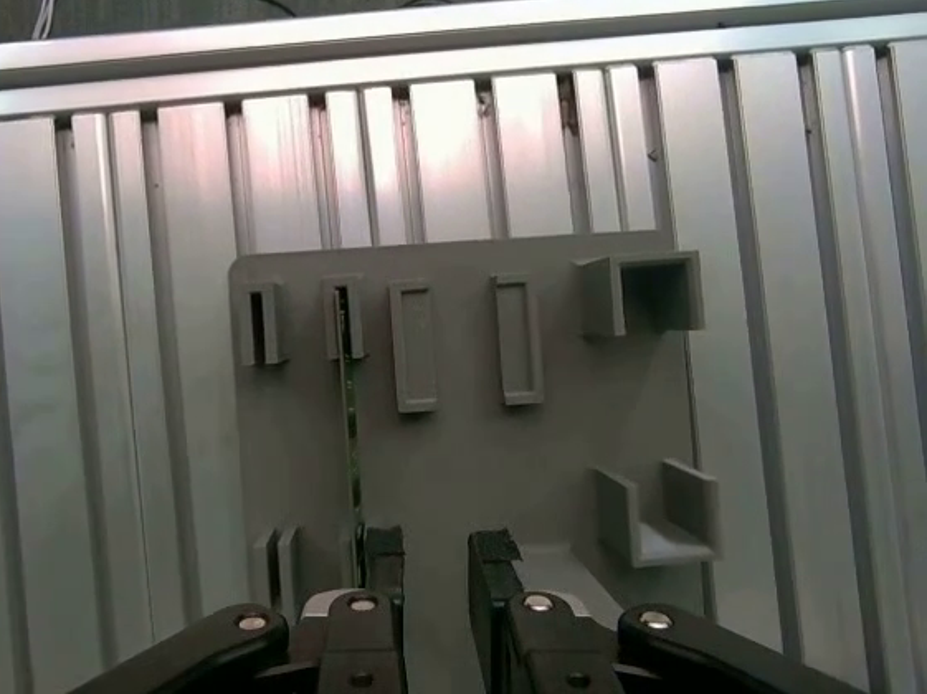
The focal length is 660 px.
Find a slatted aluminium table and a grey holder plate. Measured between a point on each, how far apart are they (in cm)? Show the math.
Slatted aluminium table: at (35, 366), depth ≈ 30.1 cm
Grey holder plate: at (531, 463), depth ≈ 29.9 cm
Difference in the image plane ≈ 23.3 cm
Depth difference = 30.1 - 29.9 = 0.2 cm
Total distance = √(difference in the image plane² + depth difference²) = √(23.3² + 0.2²) = 23.3 cm
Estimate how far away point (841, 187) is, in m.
0.32
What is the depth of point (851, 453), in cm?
31.1
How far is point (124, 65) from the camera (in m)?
0.31
